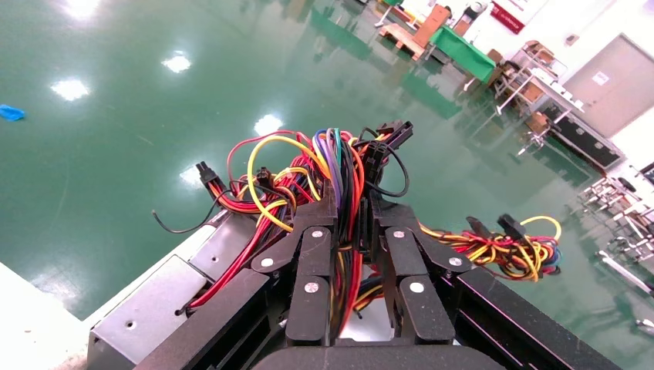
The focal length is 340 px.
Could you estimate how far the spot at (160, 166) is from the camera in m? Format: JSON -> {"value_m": 1.50}
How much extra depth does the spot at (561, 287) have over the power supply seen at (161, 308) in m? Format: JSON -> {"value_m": 2.53}
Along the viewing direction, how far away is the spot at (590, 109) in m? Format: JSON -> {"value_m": 6.84}
